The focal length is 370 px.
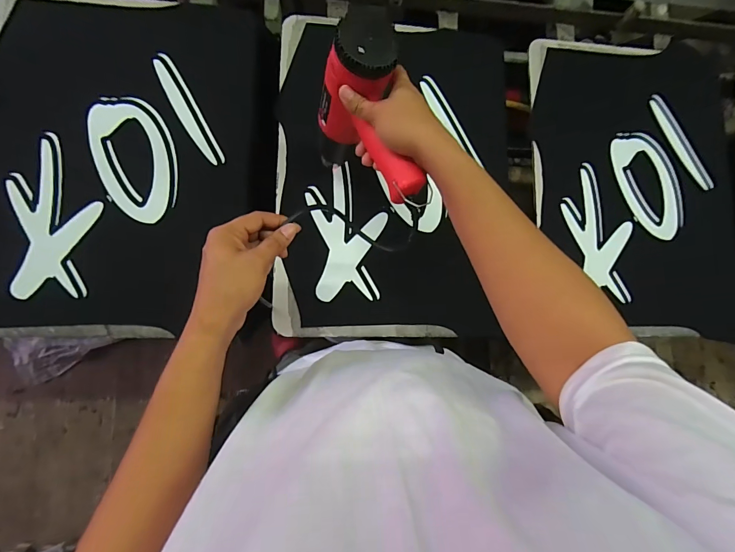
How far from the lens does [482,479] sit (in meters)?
0.206

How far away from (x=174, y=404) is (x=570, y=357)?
333 millimetres

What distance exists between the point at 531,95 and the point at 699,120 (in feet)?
1.210

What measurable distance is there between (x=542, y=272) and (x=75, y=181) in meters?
0.671

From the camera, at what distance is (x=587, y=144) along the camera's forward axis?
0.682 metres

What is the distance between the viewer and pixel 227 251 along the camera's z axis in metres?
0.344

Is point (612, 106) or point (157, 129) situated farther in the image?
point (612, 106)

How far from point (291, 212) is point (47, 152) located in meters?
0.380

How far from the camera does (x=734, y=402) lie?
1504 millimetres

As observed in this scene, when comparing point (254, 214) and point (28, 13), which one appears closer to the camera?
point (254, 214)

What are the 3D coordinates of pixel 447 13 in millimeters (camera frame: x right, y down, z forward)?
(153, -500, 704)

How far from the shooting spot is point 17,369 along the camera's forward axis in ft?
3.898

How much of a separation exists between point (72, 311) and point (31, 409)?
0.996 m

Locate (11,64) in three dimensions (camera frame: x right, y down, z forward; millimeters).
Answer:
(-553, -329, 572)

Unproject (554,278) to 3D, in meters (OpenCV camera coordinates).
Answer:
(0.160, 0.002, 0.315)

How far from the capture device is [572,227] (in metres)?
0.661

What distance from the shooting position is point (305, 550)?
0.188 metres

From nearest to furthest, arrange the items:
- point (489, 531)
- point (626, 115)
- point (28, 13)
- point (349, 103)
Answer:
point (489, 531) → point (349, 103) → point (28, 13) → point (626, 115)

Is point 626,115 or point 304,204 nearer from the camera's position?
point 304,204

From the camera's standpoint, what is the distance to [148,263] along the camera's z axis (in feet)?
1.901

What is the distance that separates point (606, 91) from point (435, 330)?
54.9cm

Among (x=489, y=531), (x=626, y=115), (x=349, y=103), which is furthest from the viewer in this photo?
(x=626, y=115)

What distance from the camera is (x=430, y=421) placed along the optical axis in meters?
0.262
